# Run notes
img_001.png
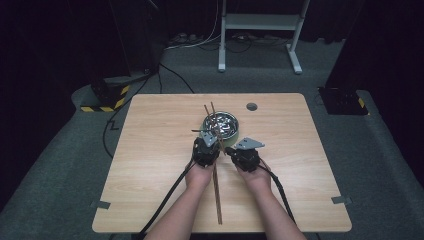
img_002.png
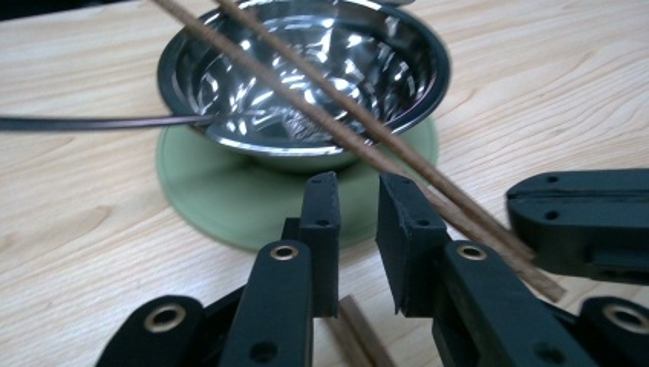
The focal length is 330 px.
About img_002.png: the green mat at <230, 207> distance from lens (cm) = 16
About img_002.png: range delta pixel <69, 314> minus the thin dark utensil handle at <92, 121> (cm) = 4
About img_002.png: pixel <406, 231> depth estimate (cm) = 7
